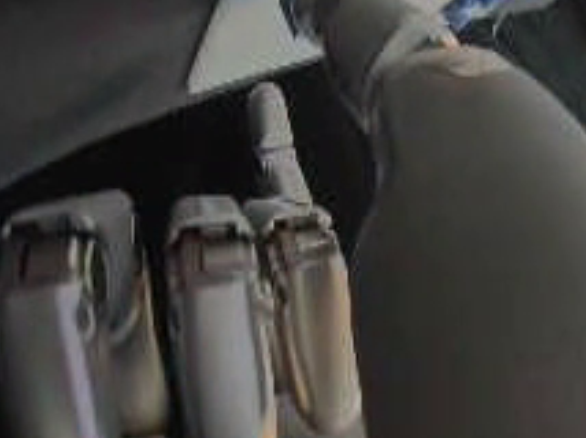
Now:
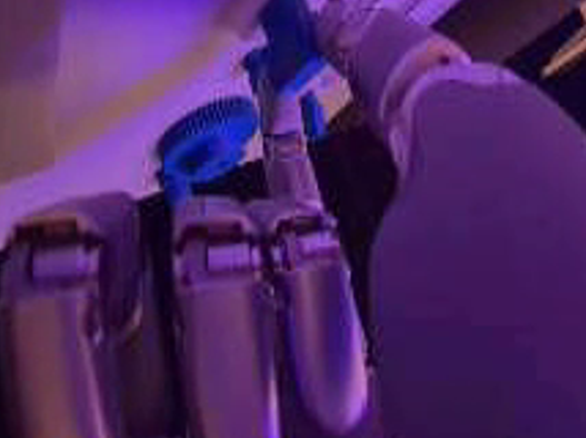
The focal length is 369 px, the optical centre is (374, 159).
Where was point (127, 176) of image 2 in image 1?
[438, 0]
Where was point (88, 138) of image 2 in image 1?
out of view
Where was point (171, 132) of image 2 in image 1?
out of view
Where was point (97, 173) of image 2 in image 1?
out of view
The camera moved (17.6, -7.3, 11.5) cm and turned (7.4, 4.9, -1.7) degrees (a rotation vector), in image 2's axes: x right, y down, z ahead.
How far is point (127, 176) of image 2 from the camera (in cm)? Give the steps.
Match in image 1: (438, 0)
Lens distortion: too large to triangulate
Estimated depth ≈ 18.9 cm
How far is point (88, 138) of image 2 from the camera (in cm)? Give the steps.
Match in image 1: out of view, so can't triangulate
Estimated depth ≈ 13.3 cm
